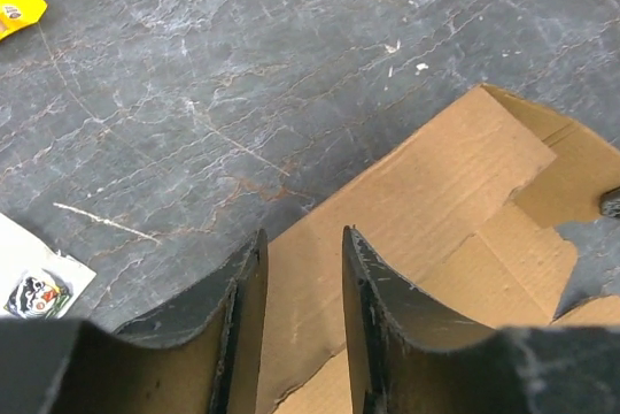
I need the box @ (x=470, y=197) at the small white printed tag @ (x=6, y=274). Do I move it left or right in the picture? Answer in JSON.
Answer: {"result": "left"}
Toward the box @ (x=470, y=197) in the image: is the small white printed tag @ (x=6, y=274) moved up or down? Answer in JSON.
Answer: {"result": "up"}
